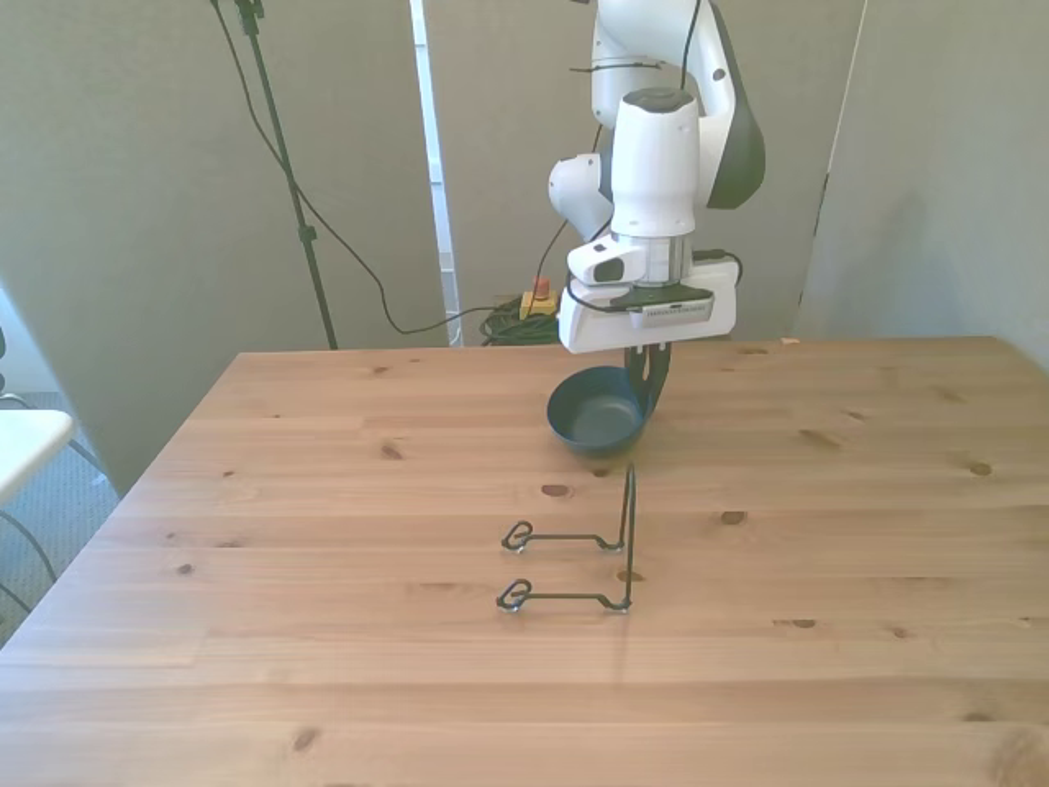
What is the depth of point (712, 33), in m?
0.726
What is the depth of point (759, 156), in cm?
67.9
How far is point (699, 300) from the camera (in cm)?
70.4
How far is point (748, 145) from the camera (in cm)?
67.0
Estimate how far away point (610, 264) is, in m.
0.647
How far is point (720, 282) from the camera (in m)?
0.696
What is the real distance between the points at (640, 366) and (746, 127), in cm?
27.3
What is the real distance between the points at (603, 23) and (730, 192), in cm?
27.8
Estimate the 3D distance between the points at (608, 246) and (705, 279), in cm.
11.2
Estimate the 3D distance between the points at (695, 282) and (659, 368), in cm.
10.4
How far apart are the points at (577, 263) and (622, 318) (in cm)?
7.8
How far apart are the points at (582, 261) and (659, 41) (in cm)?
31.1
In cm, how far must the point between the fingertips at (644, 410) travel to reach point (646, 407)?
1.6
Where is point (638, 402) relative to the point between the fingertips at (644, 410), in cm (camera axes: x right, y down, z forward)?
-1.1, -1.0, -1.7
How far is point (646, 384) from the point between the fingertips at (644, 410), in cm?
4.2
